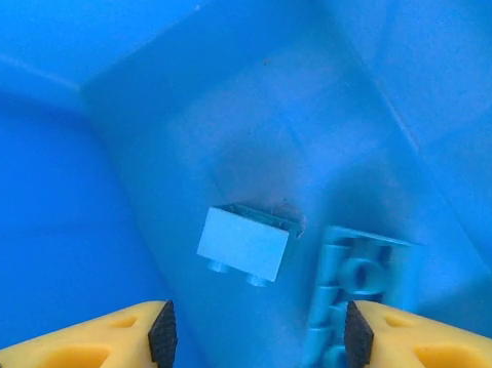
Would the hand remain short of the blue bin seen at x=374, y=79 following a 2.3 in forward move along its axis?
Yes
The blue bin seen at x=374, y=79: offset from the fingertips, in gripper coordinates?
0.048 m to the right, 0.033 m up, 0.099 m forward
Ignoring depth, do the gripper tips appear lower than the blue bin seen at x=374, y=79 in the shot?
Yes
